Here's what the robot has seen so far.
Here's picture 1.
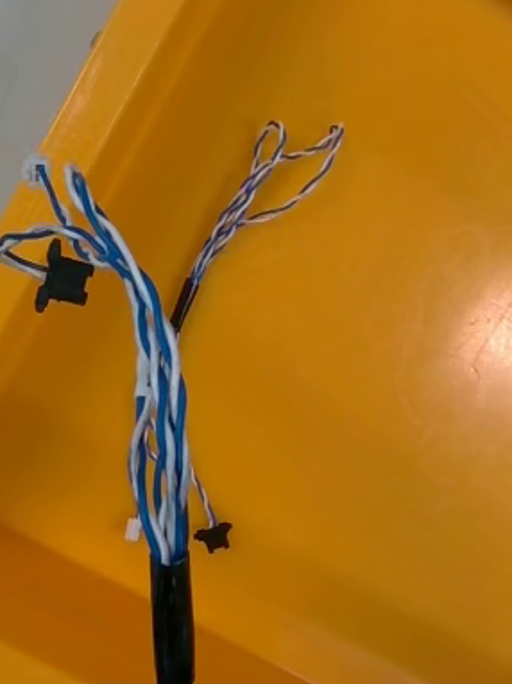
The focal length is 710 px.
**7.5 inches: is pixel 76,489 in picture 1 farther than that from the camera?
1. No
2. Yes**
2

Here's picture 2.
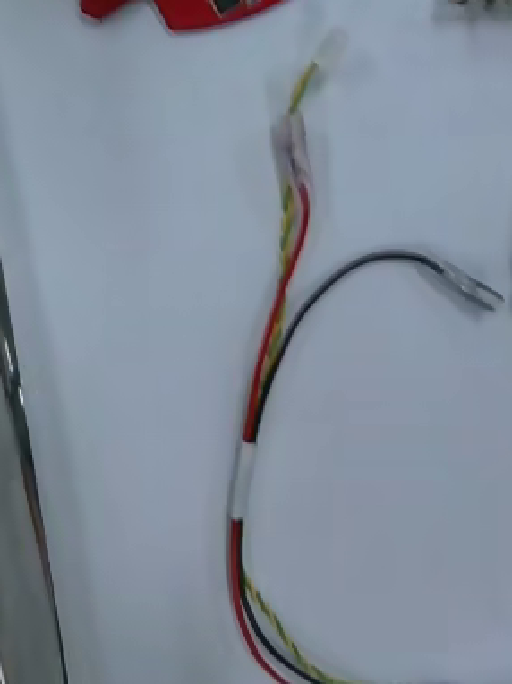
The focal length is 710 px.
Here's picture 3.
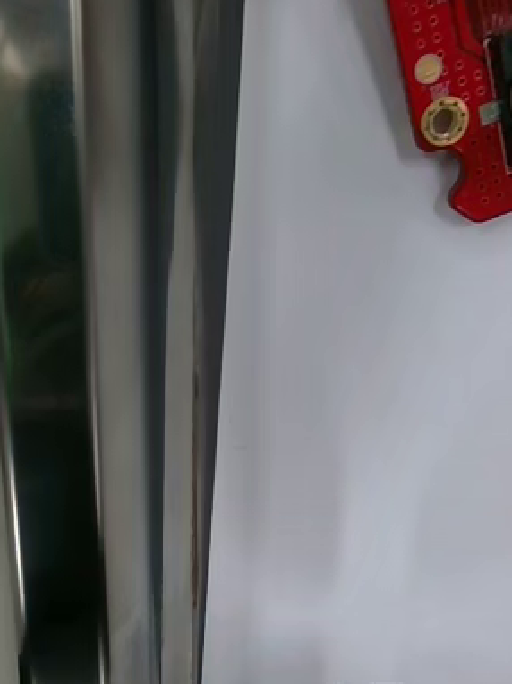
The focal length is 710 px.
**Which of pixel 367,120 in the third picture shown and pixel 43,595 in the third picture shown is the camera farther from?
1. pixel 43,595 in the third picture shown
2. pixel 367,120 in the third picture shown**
2

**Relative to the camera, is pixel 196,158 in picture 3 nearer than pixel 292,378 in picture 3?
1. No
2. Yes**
2

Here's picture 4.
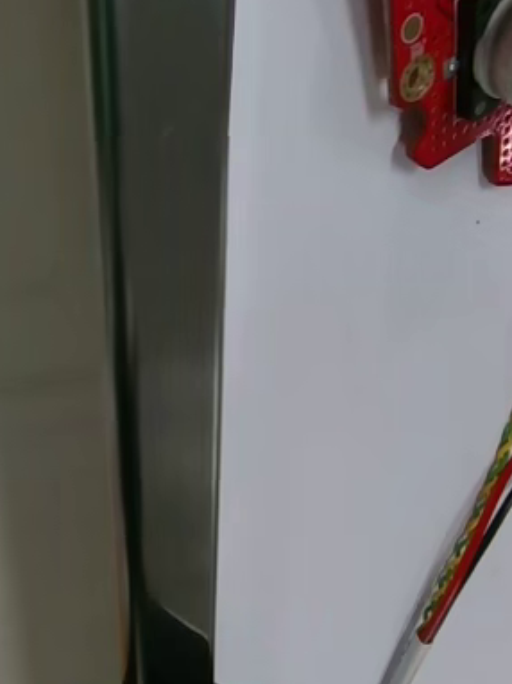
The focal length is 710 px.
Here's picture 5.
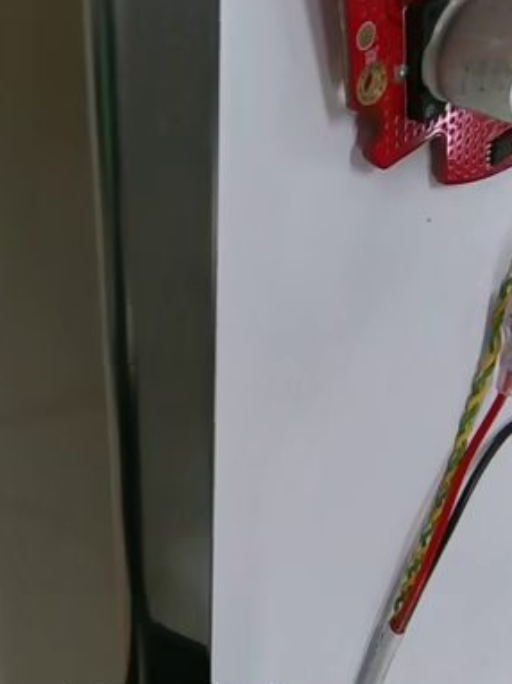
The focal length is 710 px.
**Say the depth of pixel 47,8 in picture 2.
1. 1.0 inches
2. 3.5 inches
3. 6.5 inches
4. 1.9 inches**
3

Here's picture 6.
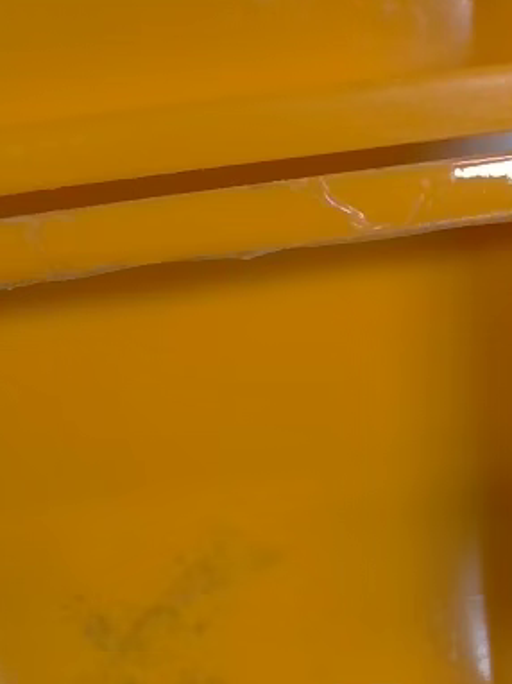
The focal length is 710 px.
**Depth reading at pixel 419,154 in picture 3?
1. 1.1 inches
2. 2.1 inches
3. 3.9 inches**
3

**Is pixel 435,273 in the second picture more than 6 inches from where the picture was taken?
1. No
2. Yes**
2

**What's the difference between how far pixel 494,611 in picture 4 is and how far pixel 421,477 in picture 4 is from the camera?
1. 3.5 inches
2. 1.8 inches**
2

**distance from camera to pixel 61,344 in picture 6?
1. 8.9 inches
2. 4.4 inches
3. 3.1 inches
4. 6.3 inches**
1

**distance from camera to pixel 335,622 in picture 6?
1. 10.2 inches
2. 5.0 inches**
1

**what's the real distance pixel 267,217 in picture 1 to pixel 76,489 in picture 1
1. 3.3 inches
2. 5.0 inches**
2

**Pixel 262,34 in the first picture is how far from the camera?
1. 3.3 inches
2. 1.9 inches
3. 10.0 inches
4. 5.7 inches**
3

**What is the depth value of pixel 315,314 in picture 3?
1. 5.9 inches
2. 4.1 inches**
2

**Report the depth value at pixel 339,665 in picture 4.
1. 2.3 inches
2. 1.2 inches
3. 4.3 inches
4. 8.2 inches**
4

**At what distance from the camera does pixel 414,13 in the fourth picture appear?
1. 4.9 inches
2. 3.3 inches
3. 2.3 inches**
1

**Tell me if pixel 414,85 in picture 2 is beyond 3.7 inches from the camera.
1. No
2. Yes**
2

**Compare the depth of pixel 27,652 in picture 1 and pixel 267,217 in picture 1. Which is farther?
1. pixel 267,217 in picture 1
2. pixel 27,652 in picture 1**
1

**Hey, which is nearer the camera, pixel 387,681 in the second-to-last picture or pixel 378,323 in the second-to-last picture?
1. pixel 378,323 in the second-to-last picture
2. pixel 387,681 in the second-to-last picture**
1

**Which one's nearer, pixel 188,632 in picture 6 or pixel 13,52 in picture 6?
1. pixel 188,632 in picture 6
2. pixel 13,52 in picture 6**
2

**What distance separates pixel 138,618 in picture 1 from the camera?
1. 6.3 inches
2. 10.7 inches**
2

